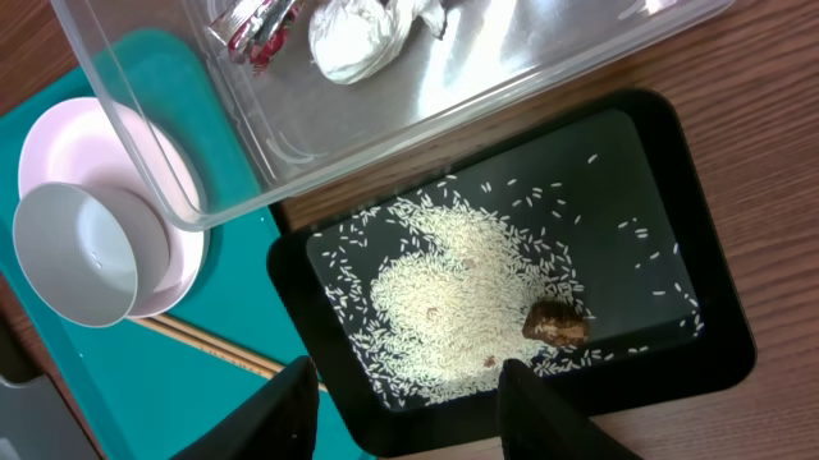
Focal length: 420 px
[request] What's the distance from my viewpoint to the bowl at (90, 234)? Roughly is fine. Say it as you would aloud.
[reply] three hundred seventy-four millimetres
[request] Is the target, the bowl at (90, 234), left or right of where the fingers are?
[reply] left
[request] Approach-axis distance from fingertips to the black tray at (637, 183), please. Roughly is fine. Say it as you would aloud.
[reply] one hundred seventy-eight millimetres
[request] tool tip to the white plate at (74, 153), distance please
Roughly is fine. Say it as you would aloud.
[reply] four hundred millimetres
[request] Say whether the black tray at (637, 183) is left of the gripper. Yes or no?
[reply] no
